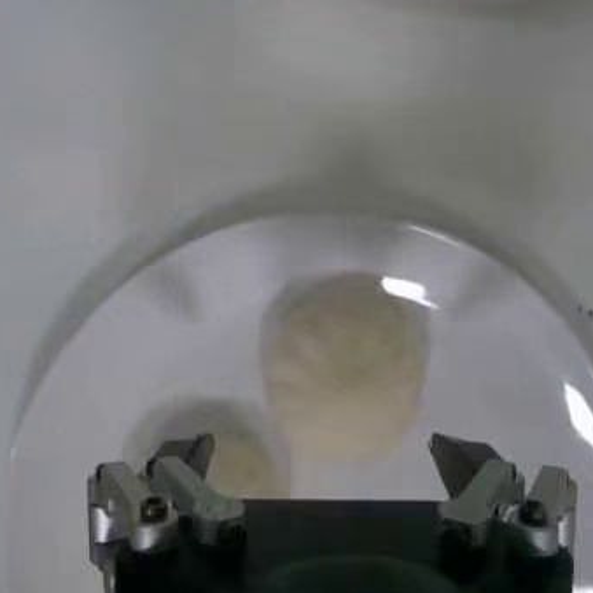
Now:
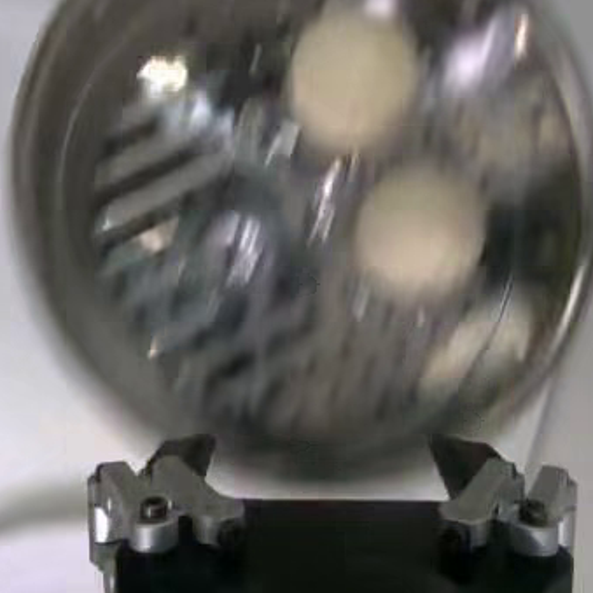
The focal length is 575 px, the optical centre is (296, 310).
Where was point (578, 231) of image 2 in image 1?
out of view
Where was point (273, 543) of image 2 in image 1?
on the gripper
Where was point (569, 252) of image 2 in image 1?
out of view
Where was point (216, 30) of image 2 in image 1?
out of view
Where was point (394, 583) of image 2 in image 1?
on the gripper
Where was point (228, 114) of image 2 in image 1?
out of view
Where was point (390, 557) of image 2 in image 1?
on the gripper
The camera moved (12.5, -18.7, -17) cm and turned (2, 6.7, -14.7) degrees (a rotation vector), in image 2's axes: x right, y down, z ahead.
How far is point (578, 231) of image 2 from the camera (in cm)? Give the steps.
Match in image 1: out of view, so can't triangulate
Depth by eye ~ 29.4 cm
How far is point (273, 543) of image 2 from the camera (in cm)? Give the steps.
Match in image 1: it moves with the camera, so can't triangulate
Depth by eye ~ 14.8 cm
